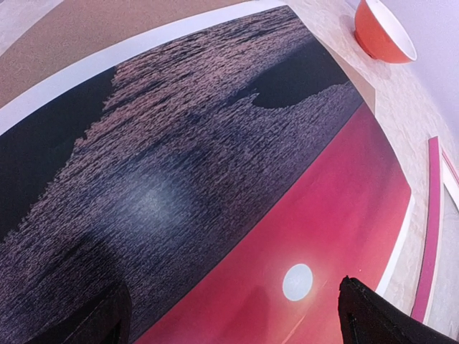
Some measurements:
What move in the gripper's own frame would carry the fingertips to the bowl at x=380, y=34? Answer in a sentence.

The fingertips need to go 0.189 meters to the right, 0.135 meters up and 0.235 meters forward.

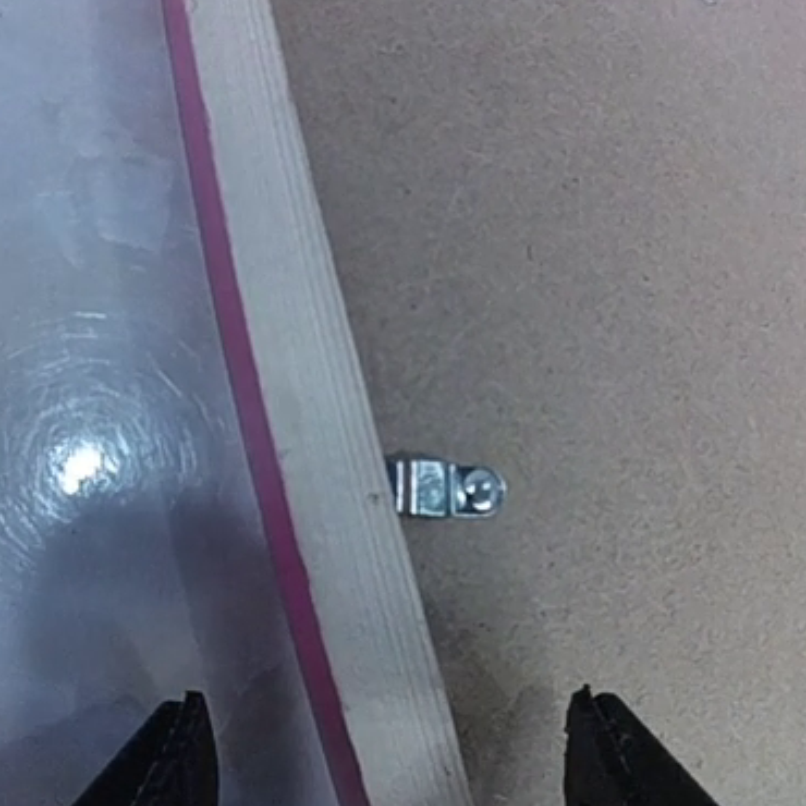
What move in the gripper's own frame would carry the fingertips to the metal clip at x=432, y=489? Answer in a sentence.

The fingertips need to go 0.006 meters to the right, 0.023 meters up and 0.025 meters forward.

